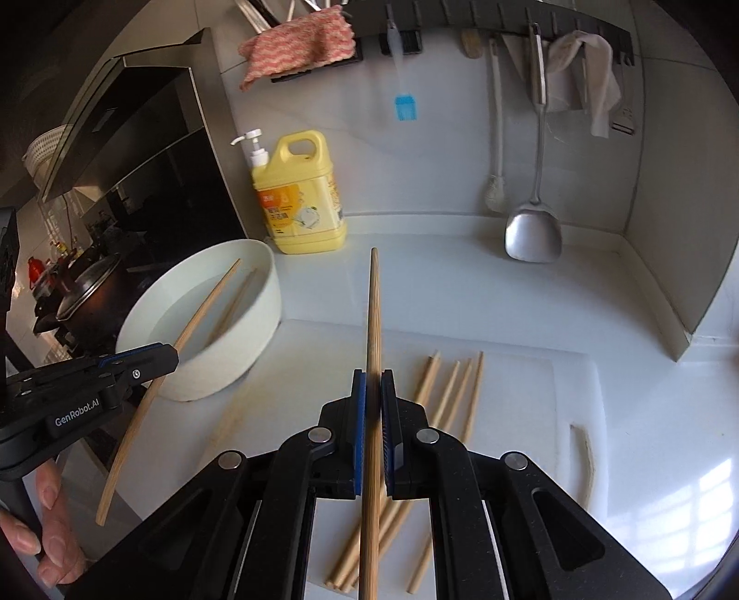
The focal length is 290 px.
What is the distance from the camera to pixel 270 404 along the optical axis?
279mm

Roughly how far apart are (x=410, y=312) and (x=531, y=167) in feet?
1.035

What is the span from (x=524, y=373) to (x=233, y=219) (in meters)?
0.549

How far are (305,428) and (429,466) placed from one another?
214 millimetres

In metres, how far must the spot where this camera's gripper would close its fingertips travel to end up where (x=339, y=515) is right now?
0.143

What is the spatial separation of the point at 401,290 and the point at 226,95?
50.8 centimetres

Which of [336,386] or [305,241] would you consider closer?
[336,386]

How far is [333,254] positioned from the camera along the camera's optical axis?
49.5 cm

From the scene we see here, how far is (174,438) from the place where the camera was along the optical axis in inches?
10.49

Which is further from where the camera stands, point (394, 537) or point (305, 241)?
point (305, 241)

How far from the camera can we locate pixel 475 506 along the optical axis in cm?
4.8

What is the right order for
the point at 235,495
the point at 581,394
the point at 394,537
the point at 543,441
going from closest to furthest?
the point at 235,495 < the point at 394,537 < the point at 543,441 < the point at 581,394

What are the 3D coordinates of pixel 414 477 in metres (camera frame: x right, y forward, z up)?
(0.011, 0.064, -0.042)

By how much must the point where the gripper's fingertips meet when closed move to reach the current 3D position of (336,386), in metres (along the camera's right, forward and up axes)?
(-0.037, 0.156, -0.036)

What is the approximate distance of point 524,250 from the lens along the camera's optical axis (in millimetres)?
384

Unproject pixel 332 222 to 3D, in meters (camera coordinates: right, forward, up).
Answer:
(-0.066, 0.462, 0.157)

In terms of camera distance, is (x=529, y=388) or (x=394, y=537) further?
(x=529, y=388)

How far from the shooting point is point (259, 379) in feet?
1.007

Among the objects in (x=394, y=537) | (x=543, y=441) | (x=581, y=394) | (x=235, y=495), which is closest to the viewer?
(x=235, y=495)

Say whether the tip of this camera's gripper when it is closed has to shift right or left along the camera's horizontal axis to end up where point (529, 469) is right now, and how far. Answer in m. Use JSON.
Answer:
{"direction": "right", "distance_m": 0.039}

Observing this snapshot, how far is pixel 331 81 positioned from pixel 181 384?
1.616 ft

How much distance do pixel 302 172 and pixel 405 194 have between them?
185mm

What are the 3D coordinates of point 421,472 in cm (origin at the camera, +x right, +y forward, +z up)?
(1.3, 6.6, -4.2)

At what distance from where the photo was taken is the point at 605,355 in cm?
25.6

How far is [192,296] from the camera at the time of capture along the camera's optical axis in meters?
0.443

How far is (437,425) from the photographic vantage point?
0.232 meters

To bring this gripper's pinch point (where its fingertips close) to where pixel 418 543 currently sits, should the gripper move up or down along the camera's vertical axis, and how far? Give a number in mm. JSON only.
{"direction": "down", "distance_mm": 138}
